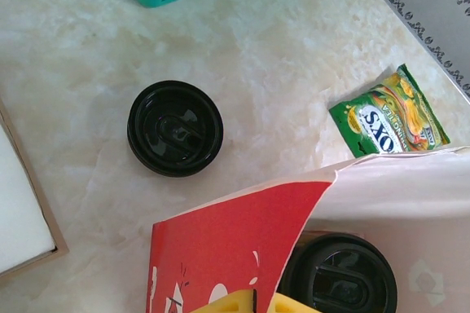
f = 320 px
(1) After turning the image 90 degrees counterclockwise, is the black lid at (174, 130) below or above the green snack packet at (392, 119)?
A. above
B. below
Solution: B
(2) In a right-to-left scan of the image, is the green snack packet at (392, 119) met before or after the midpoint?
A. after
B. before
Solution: B
